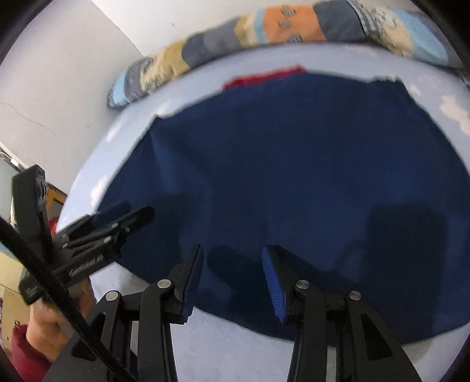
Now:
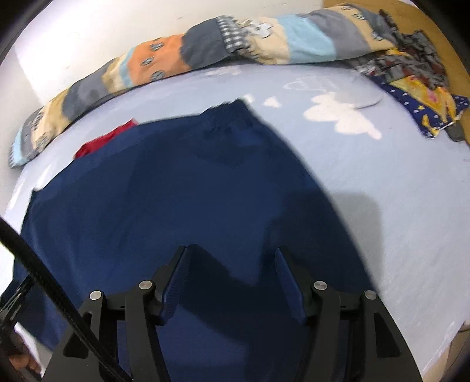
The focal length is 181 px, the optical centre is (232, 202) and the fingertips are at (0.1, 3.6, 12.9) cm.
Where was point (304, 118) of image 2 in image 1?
[441, 111]
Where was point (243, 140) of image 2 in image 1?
[407, 114]
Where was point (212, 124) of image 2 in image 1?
[381, 92]
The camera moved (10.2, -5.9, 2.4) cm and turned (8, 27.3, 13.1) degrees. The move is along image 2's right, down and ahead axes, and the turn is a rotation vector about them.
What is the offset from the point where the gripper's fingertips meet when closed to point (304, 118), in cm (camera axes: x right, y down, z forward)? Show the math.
In image 1: (441, 111)
Lens distortion: too large to triangulate
Estimated depth: about 22.8 cm
Right of the camera: about 10.5 cm
Down from the camera: about -12.2 cm
Offset = (right, down, depth) - fingertips = (10.5, -12.2, 22.8) - (0.1, 3.6, 12.9) = (10.4, -15.8, 9.9) cm
Would closing now pinch that exact spot? no
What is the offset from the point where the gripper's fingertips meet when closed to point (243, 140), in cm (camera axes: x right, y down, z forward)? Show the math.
In image 1: (407, 114)
Lens distortion: too large to triangulate
Estimated depth: about 19.2 cm
Right of the camera: about 1.2 cm
Down from the camera: about -6.9 cm
Offset = (right, down, depth) - fingertips = (1.2, -6.9, 19.2) - (0.1, 3.6, 12.9) = (1.1, -10.5, 6.3) cm
Would closing now pinch that exact spot? no
